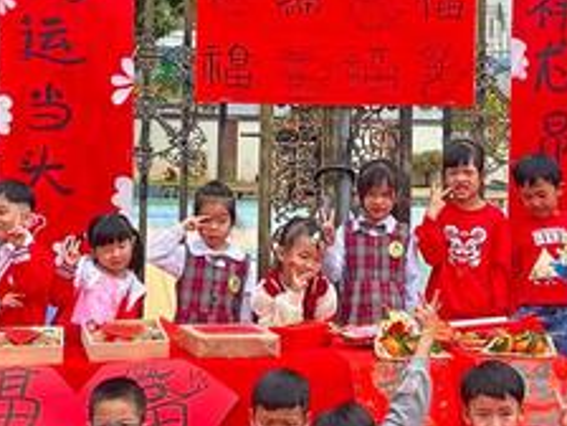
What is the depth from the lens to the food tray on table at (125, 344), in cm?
421.9
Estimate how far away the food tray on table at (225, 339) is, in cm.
427.3
